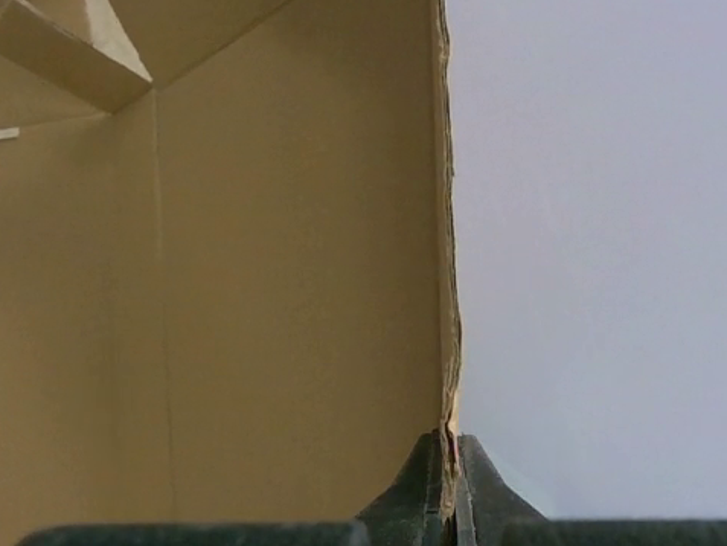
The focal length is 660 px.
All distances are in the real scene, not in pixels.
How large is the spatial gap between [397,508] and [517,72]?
0.560 m

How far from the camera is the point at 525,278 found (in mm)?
628

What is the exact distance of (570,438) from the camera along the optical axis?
2.079ft

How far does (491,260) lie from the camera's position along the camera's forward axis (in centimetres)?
64.4

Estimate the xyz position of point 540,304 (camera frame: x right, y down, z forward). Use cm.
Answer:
(17.2, 3.0, 62.5)

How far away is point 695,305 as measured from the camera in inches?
21.24

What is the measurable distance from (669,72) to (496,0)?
0.169m

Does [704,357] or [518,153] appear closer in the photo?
[704,357]

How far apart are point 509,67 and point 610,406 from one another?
1.083 feet

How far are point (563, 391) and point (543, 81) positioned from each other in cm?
29.3

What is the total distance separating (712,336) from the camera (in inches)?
21.11

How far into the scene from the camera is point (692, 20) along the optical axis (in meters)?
0.501

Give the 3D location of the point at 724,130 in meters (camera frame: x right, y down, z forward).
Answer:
(0.291, -0.116, 0.501)

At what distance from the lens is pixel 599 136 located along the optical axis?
0.560m

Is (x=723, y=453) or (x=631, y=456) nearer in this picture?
(x=723, y=453)

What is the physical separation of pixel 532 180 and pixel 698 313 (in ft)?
0.627

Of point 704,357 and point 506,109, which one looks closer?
point 704,357

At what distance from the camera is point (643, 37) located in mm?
524

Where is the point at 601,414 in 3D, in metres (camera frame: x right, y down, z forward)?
(0.230, 0.136, 0.610)

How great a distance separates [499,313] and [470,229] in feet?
0.291

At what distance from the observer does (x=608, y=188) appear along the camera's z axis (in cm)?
56.4
